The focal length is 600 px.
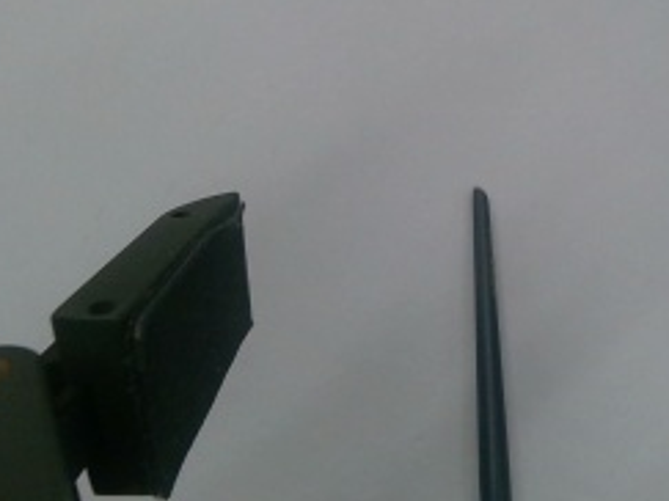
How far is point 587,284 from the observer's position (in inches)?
6.86

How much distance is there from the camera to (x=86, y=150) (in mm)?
242

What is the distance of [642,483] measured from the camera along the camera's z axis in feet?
0.49

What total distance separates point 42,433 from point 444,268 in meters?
0.14

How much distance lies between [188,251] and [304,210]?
0.12 metres

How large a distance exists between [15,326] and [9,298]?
0.037 feet

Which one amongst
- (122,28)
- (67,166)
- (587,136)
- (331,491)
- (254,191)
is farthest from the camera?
(122,28)

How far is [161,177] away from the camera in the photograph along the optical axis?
0.751ft

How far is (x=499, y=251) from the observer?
185mm

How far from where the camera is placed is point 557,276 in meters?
0.18

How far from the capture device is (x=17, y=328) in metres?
0.22

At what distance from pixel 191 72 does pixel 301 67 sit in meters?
0.05

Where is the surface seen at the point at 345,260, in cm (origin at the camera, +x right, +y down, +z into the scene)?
(0.4, 0.3, 19.8)

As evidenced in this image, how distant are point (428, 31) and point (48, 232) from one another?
160 mm

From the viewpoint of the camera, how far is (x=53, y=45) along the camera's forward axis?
272 mm

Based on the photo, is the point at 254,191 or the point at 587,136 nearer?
the point at 587,136

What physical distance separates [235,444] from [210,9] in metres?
0.18

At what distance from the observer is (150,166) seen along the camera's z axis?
23.2 cm

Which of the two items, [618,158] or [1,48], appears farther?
[1,48]

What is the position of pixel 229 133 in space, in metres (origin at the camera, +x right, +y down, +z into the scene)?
(-0.038, -0.044, 0.230)

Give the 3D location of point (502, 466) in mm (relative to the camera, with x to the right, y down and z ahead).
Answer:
(45, 58, 159)

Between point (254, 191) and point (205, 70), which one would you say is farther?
point (205, 70)

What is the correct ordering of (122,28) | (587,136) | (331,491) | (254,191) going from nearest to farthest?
(331,491), (587,136), (254,191), (122,28)
